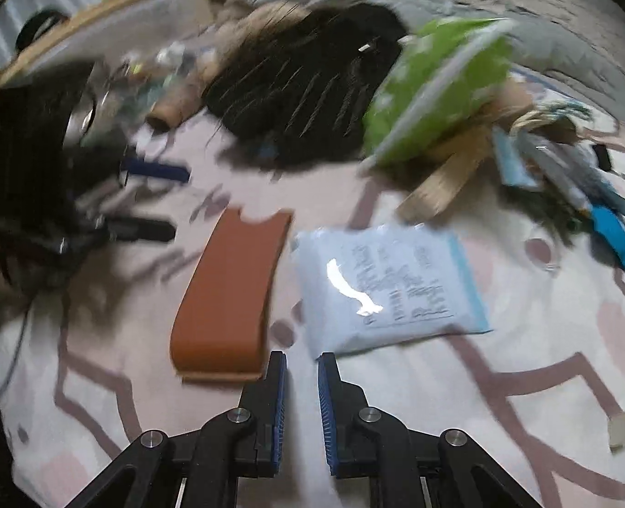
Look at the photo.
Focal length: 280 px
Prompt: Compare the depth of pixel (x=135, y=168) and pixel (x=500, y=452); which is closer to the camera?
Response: pixel (x=500, y=452)

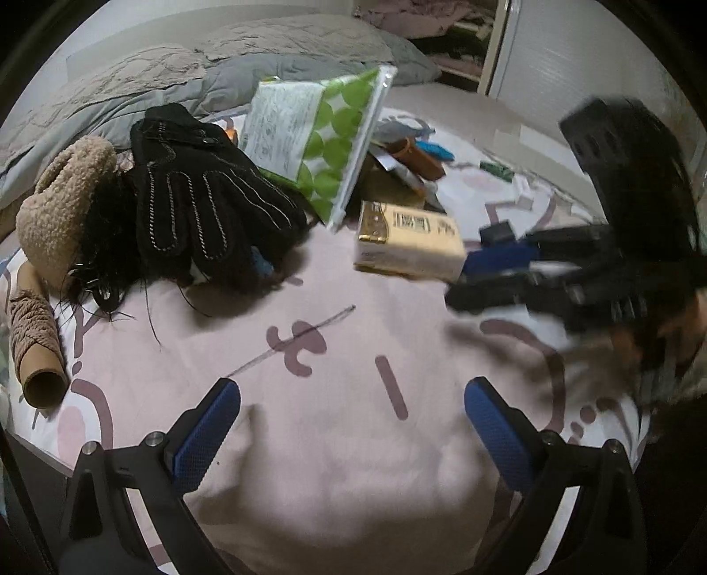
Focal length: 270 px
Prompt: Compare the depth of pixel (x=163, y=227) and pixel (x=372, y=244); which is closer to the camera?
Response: pixel (x=163, y=227)

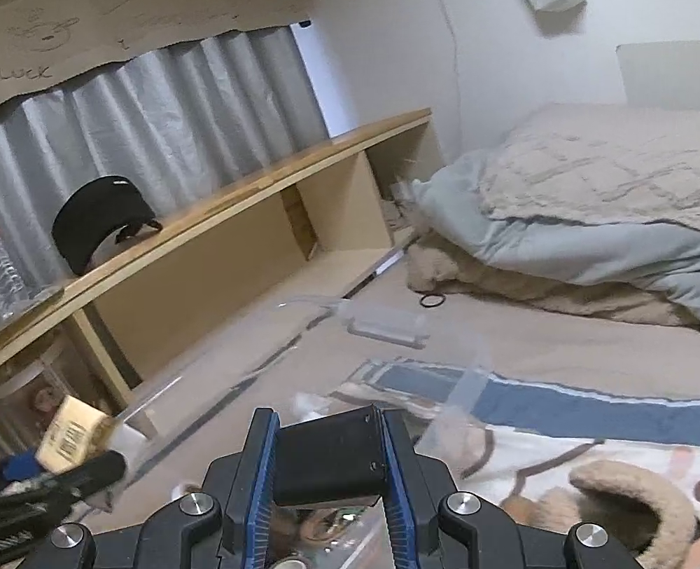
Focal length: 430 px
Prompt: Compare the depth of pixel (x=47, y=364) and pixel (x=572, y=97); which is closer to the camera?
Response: pixel (x=47, y=364)

